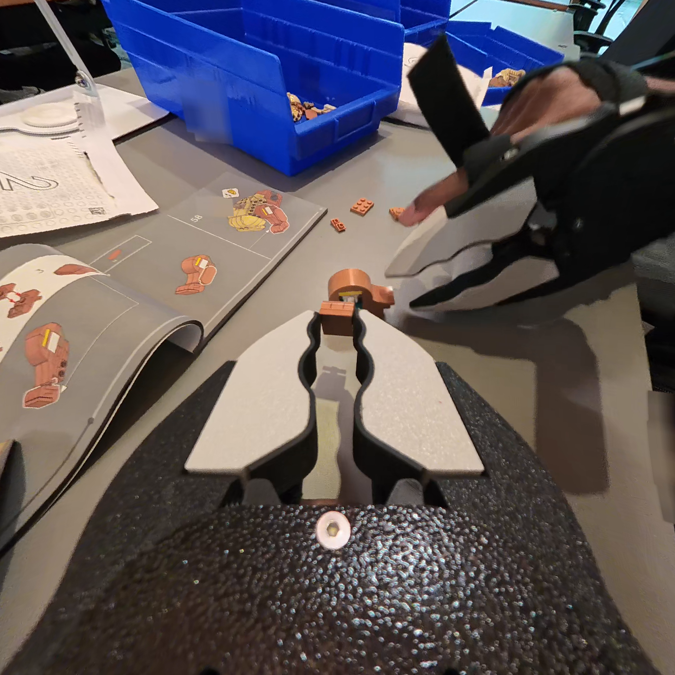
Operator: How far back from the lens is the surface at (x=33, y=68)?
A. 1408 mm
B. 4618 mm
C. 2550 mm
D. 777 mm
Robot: A
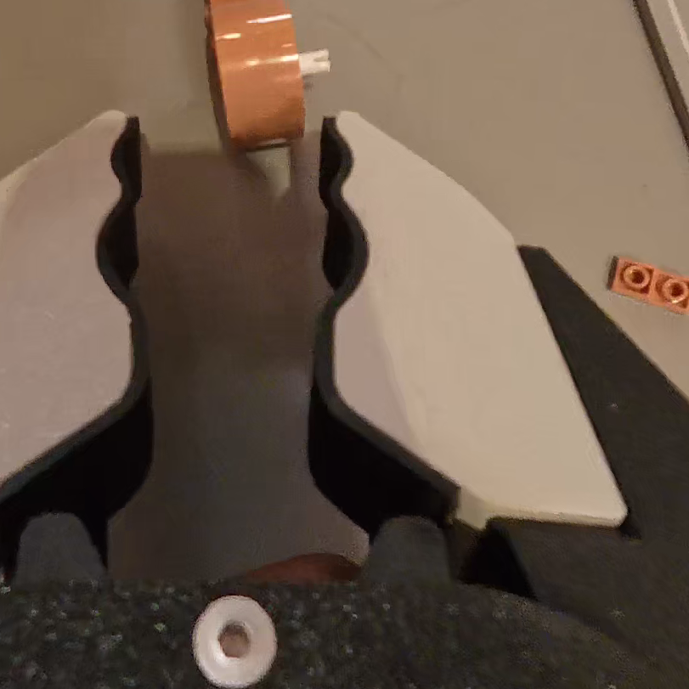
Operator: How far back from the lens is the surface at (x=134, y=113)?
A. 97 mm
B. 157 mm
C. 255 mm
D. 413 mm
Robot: B
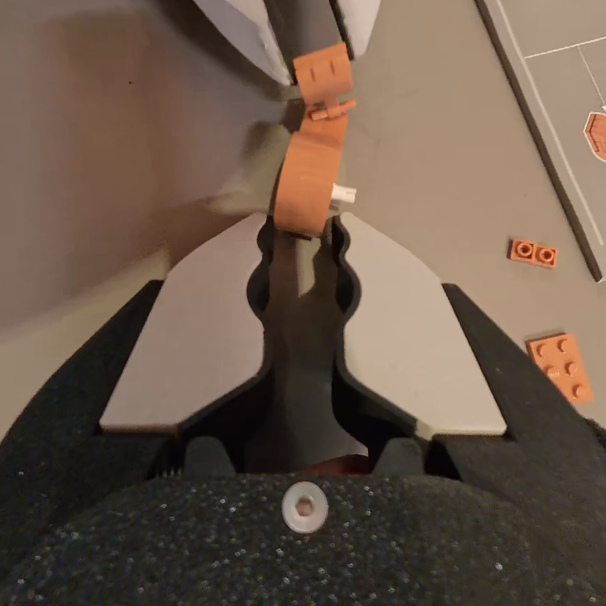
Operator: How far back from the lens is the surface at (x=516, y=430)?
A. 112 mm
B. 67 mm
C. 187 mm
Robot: B
